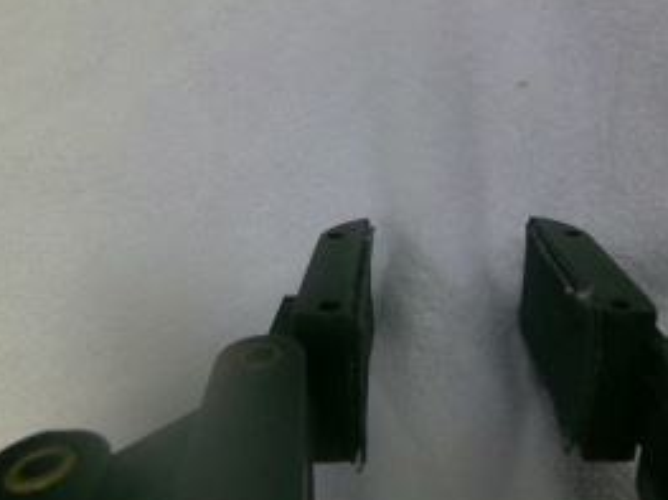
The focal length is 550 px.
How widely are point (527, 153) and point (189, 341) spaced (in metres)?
0.087

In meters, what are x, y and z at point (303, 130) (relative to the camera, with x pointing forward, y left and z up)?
(0.152, 0.008, 0.033)

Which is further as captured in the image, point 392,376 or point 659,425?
point 392,376

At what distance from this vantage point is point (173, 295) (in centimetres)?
13.1

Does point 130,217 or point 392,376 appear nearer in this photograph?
point 392,376

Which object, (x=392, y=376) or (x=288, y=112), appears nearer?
(x=392, y=376)

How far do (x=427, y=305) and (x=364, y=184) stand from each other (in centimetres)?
4.0

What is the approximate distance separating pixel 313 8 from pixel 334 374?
4.82 inches

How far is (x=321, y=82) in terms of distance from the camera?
156 mm

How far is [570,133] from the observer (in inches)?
4.87

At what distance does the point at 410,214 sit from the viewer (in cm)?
12.7

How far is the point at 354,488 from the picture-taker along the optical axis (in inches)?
3.97

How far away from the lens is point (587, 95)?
0.416ft

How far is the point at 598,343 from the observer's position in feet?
0.227

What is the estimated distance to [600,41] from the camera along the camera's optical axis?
13.1cm

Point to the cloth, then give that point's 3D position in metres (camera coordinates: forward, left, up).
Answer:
(179, 82), at (0.167, 0.045, 0.050)

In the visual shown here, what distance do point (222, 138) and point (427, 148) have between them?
2.32 inches

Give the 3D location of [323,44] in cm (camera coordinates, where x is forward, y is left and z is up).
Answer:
(15.9, 0.3, 6.0)
